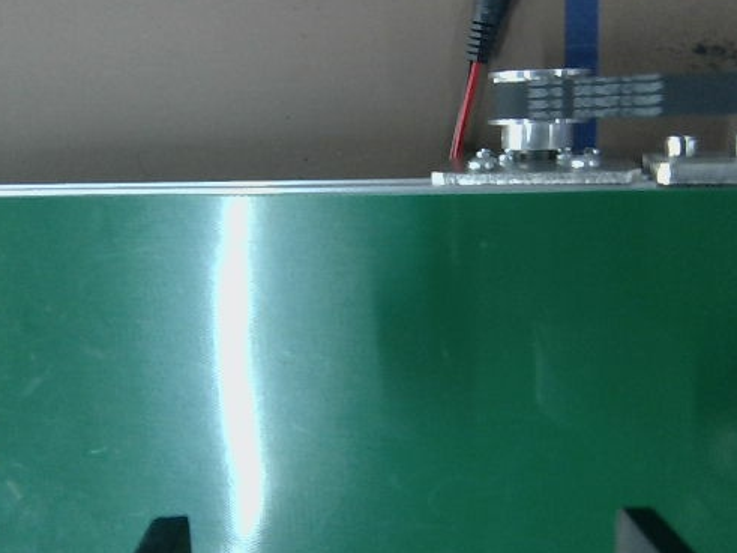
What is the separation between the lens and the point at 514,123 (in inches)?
7.50

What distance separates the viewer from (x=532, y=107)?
18.5 cm

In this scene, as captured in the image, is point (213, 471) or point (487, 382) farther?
point (213, 471)

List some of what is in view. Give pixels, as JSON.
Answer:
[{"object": "red-and-black cable", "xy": [487, 29]}]

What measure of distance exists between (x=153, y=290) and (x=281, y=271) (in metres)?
0.04

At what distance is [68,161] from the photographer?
27.0 cm

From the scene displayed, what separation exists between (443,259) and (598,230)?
3.7 cm

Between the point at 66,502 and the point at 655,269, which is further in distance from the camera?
the point at 66,502

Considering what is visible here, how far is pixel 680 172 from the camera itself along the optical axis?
6.18 inches

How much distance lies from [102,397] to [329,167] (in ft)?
0.35

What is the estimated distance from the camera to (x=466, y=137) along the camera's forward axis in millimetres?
233

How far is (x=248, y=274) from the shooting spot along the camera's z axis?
0.19 meters

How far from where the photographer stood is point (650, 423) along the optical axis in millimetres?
174

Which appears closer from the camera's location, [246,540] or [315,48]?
[246,540]

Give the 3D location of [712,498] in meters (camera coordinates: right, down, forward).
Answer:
(0.085, 0.055, 0.175)

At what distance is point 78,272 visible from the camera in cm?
20.2

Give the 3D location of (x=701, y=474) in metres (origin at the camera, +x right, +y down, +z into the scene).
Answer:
(0.083, 0.049, 0.175)

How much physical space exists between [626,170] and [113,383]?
0.15m
